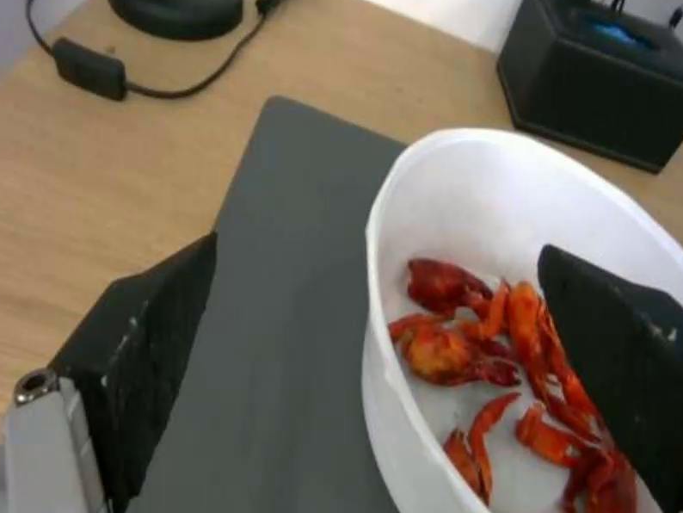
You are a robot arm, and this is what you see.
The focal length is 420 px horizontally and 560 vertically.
The camera is separated from the point at (207, 50) by 44.9 centimeters.
The camera is separated from the point at (163, 148) by 35.5 centimeters.
The camera is separated from the point at (341, 156) by 40.2 centimeters.
The camera is separated from the point at (420, 58) by 55.2 centimeters.
